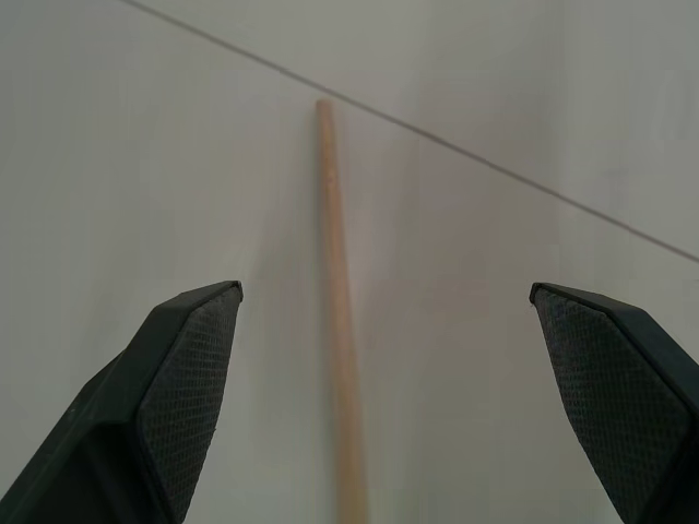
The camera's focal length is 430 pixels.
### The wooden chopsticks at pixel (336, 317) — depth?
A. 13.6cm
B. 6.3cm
A

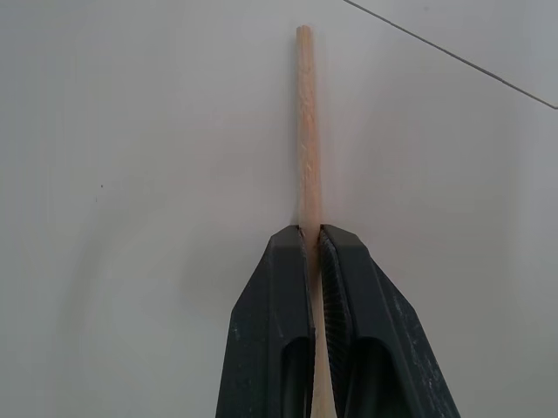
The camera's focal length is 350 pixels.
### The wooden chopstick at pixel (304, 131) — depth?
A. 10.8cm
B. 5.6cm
A

